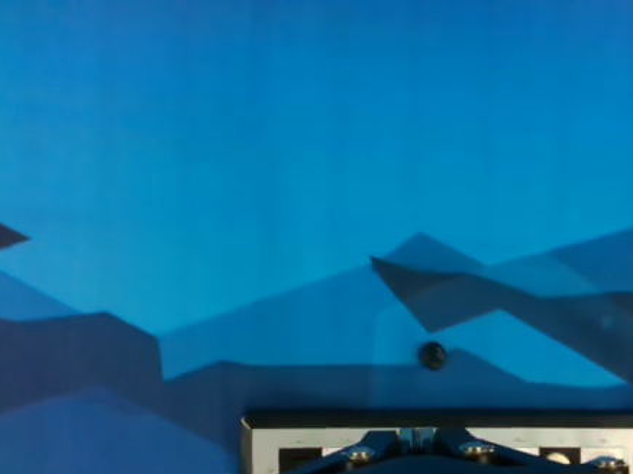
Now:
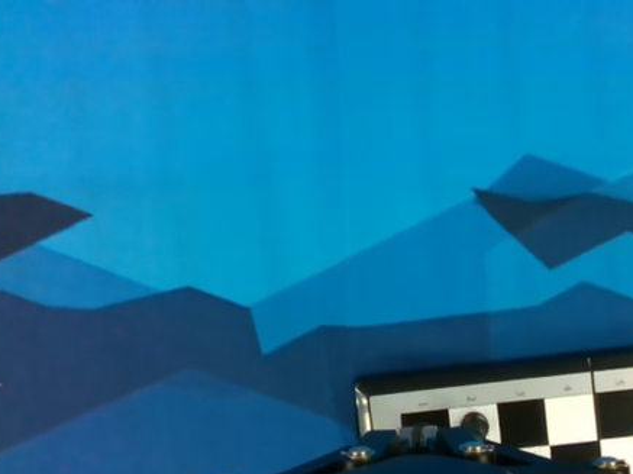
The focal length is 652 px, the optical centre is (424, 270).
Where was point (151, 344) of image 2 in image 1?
[65, 358]
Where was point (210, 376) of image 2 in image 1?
[115, 393]
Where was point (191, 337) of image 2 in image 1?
[103, 356]
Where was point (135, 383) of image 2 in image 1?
[46, 392]
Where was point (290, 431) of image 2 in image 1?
[181, 452]
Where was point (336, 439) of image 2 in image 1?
[222, 465]
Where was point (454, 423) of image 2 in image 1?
hidden
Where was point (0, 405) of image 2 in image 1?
out of view
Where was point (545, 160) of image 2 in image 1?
[434, 239]
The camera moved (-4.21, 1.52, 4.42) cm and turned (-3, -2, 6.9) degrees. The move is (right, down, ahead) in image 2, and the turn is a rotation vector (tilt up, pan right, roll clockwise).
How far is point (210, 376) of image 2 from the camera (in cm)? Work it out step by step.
Same point in image 1: (115, 393)
Lens distortion: small
With the camera's turn undone = (115, 393) rotated by (3, 2, -6.9) degrees = (160, 390)
Shift in x = 160 − 210 = -50 px
Pixels from centre = 160 − 424 = -264 px
Depth = (focal length × move right − pixels from centre × move ahead) ÷ shift = (652 × (-4.21) − (-264) × 4.42) ÷ (-50) = (-2744.92 − (-1166.88)) ÷ (-50) = -1578.04 ÷ (-50) = 31.6 cm
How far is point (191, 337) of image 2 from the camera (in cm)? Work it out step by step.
Same point in image 1: (103, 356)
Lens distortion: small
With the camera's turn undone = (103, 356) rotated by (3, 2, -6.9) degrees = (143, 356)
Shift in x = 143 − 191 = -48 px
Pixels from centre = 143 − 424 = -281 px
Depth = (focal length × move right − pixels from centre × move ahead) ÷ shift = (652 × (-4.21) − (-281) × 4.42) ÷ (-48) = (-2744.92 − (-1242.02)) ÷ (-48) = -1502.9 ÷ (-48) = 31.3 cm
